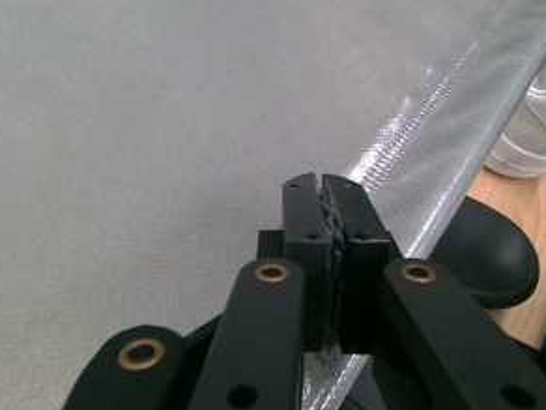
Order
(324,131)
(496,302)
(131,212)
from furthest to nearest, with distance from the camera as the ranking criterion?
1. (496,302)
2. (324,131)
3. (131,212)

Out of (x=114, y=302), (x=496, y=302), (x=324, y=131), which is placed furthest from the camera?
(x=496, y=302)

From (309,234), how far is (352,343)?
0.026m

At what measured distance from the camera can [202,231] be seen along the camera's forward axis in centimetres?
15.7

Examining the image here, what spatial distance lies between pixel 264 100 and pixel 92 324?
0.116m

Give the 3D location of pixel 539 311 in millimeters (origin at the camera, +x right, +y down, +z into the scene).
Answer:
(223, 89, 335)

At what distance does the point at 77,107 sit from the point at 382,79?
138 millimetres

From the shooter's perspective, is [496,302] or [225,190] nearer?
[225,190]

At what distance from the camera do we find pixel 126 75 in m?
0.180

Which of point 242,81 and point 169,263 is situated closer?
point 169,263

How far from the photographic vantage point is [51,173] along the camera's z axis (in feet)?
0.513

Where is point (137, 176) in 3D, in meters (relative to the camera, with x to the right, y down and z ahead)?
(-0.054, -0.011, 0.163)

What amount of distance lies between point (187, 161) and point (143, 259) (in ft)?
0.148

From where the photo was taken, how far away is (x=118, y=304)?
0.439 feet

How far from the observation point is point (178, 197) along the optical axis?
162mm

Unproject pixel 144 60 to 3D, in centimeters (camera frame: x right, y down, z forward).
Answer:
(-5.8, -6.6, 18.5)

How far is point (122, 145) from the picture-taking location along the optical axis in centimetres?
16.7

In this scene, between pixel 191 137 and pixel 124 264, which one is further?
pixel 191 137

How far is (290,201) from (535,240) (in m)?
0.358

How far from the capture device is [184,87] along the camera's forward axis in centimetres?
18.2

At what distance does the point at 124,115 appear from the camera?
173 mm

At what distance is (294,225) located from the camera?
89mm

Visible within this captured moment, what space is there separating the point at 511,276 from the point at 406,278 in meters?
0.301
